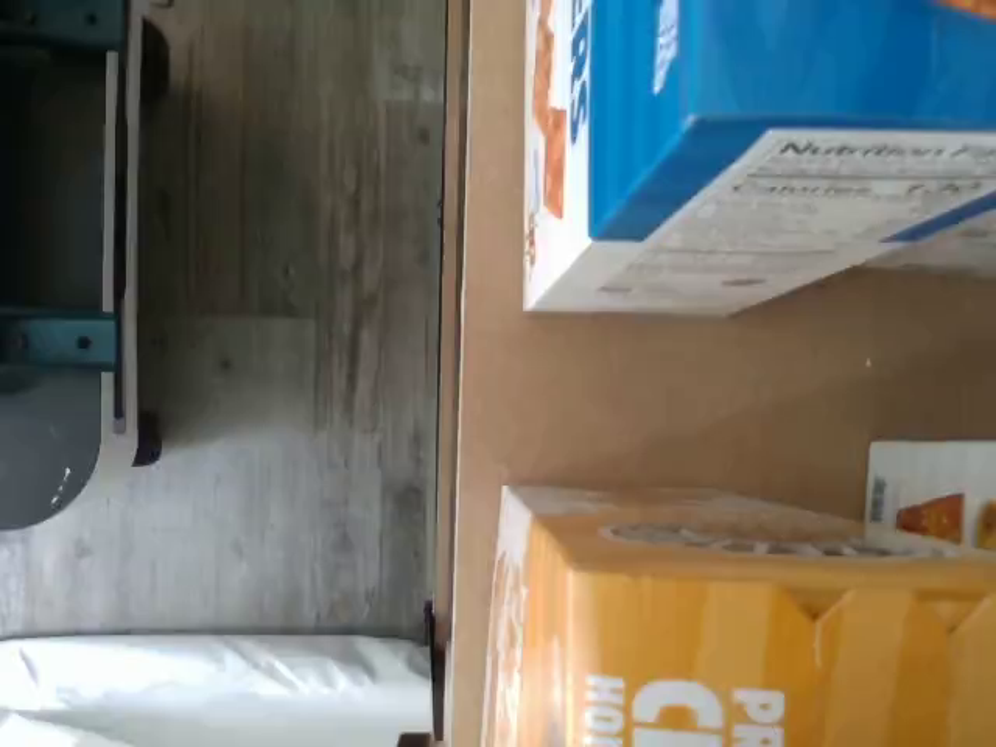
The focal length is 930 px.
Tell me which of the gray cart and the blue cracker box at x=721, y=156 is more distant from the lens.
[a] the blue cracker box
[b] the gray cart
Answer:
[b]
